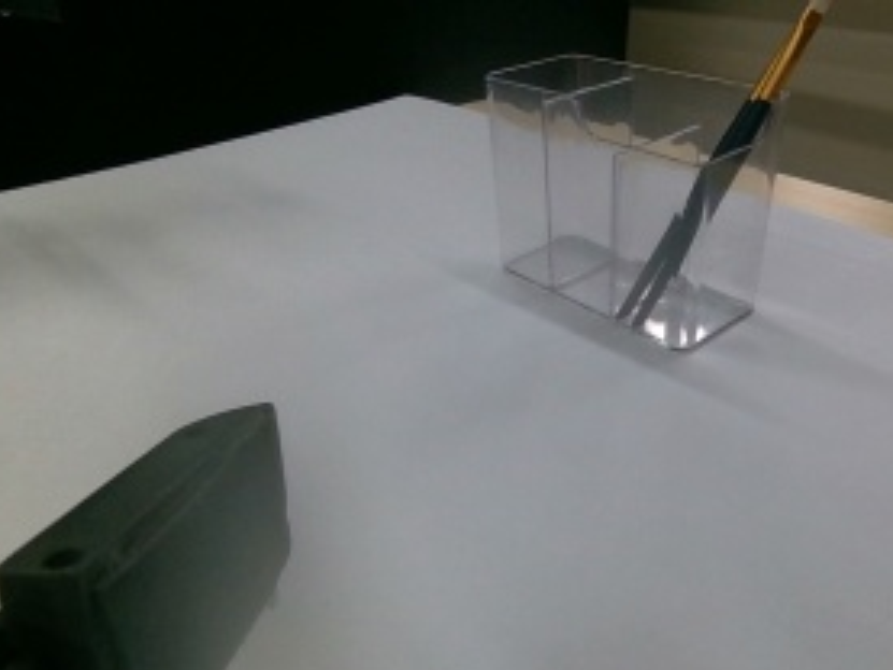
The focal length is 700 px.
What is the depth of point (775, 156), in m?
0.288
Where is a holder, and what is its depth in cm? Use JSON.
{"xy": [588, 178], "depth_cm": 30.0}
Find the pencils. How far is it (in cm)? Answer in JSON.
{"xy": [717, 172], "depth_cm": 26.3}
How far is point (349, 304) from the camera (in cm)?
35.9
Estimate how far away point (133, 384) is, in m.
0.307
